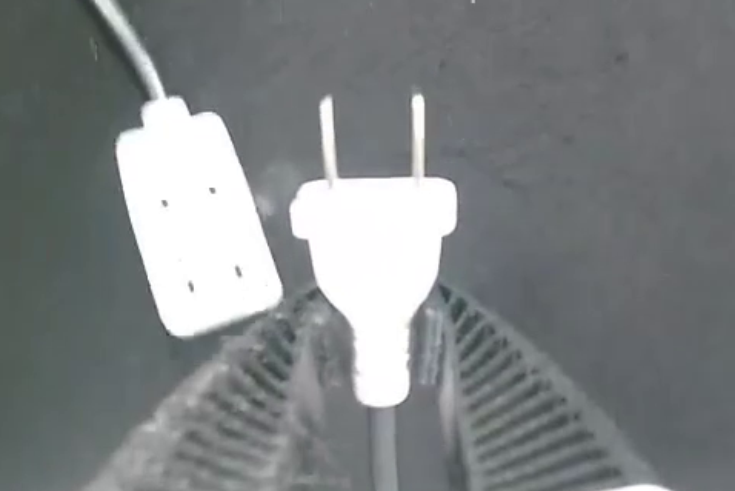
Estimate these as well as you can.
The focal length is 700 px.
Operator: Tell me if the white outlet socket block would slide into a 0.014 m opening without touching the sides.
Robot: no
Operator: What would the white outlet socket block measure tip to tip? Answer in a sentence.
Robot: The maximum extent of the white outlet socket block is roughly 0.061 m.
Operator: Which is the far one, the white two-prong plug or the white outlet socket block? Answer in a sentence.
Robot: Comparing how far the white two-prong plug and the white outlet socket block are from the camera, the farther is the white outlet socket block.
